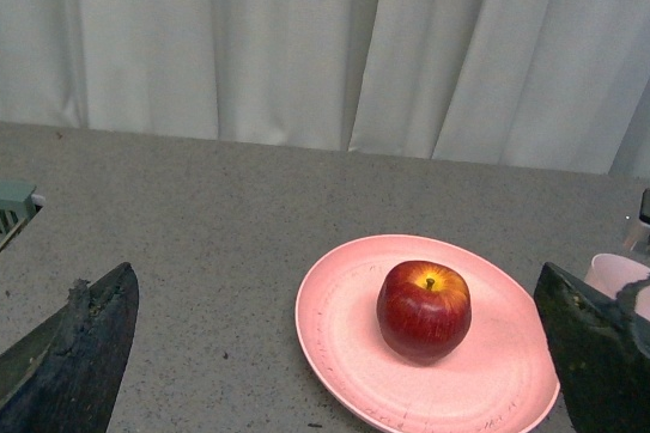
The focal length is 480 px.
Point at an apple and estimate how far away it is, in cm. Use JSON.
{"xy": [423, 303], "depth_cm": 37.2}
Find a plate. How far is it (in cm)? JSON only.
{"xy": [488, 392], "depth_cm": 38.8}
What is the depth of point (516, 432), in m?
0.343
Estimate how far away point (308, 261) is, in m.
0.520
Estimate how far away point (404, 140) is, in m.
0.729
